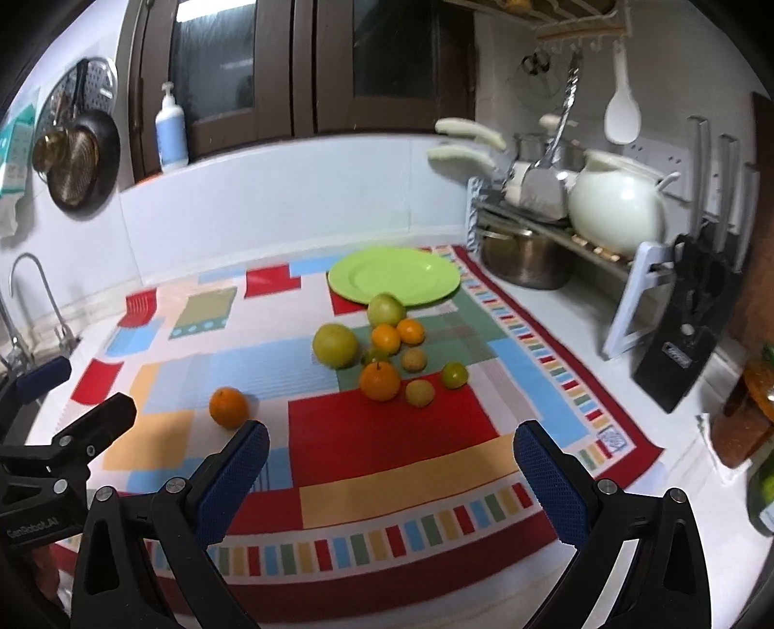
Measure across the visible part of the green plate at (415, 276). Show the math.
Actual size ≈ 22.0 cm
Edge pixels: (329, 272), (459, 280)
Size in pixels = √((459 - 329)² + (280 - 272)²) = 130 px
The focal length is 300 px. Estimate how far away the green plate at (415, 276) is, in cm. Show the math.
Distance from the camera = focal length × actual size / size in pixels = 300 × 22.0 / 130 = 50.8 cm
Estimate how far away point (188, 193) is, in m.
0.412
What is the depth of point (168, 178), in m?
0.380
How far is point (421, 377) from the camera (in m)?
0.321
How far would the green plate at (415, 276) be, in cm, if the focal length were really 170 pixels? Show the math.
Distance from the camera = focal length × actual size / size in pixels = 170 × 22.0 / 130 = 28.8 cm
